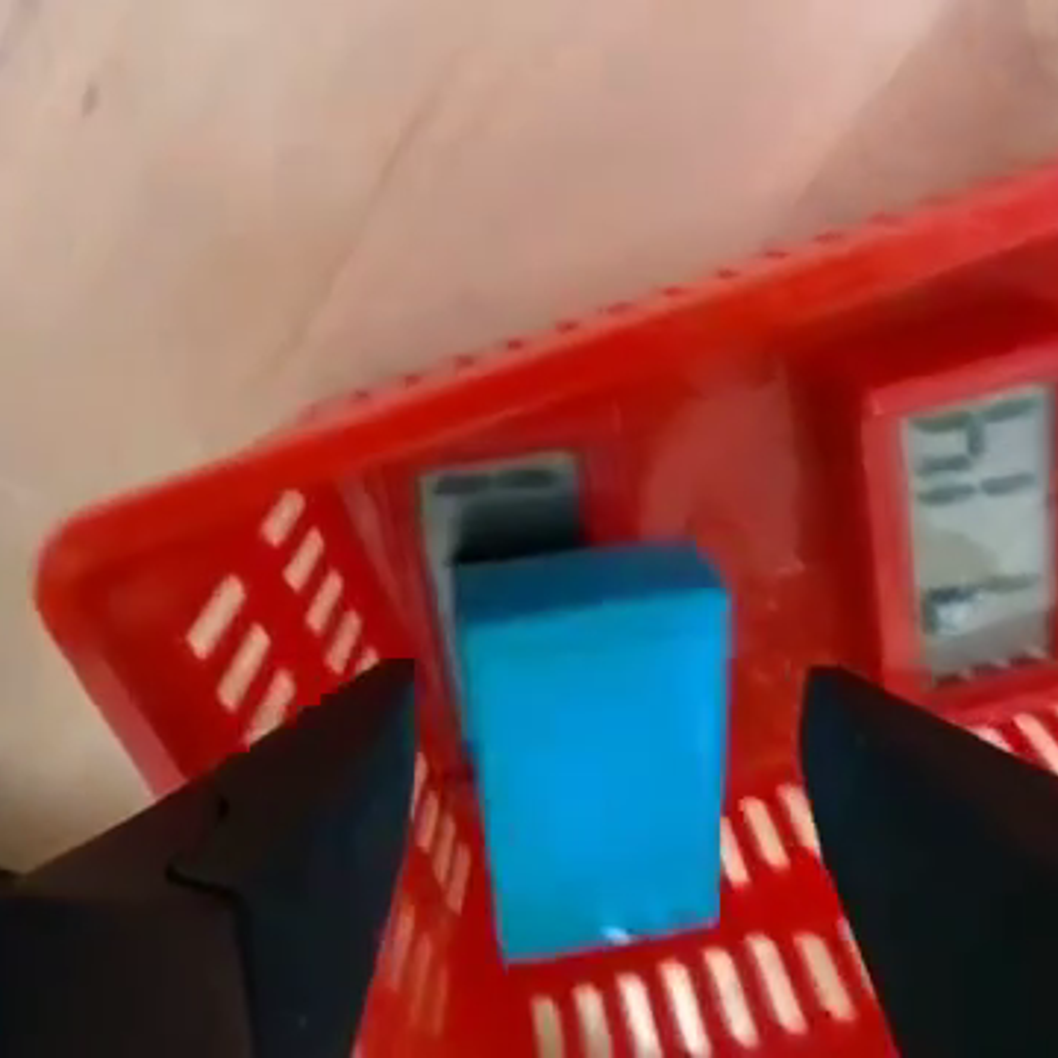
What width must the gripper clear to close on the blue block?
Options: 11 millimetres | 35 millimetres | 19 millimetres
35 millimetres
